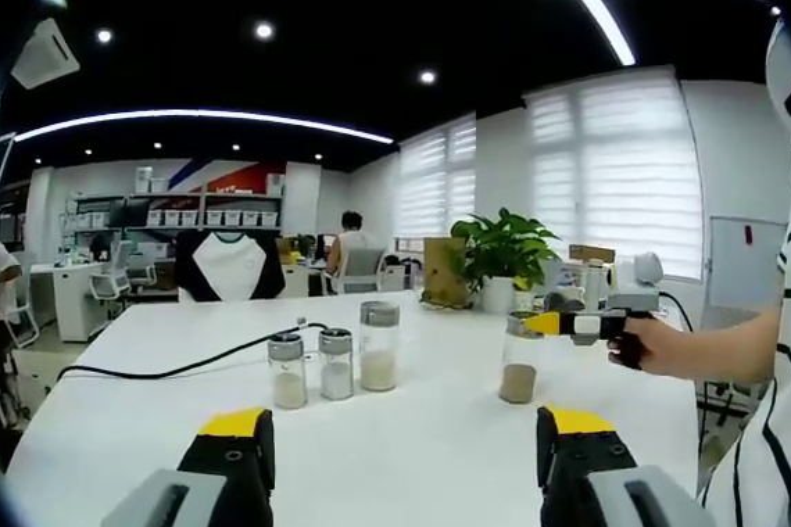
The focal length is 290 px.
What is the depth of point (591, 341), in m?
0.293
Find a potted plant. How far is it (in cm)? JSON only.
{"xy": [507, 246], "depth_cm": 88.1}
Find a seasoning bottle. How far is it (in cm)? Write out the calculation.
Position in the image: (378, 314)
Edges: (361, 346), (397, 346)
Size in pixels = 397 − 361 = 36 px
Actual size ≈ 4.9 cm
Distance from the camera = focal length × actual size / size in pixels = 290 × 4.9 / 36 = 39.5 cm
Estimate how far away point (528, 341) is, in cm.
33.8
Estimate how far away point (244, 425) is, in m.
0.087
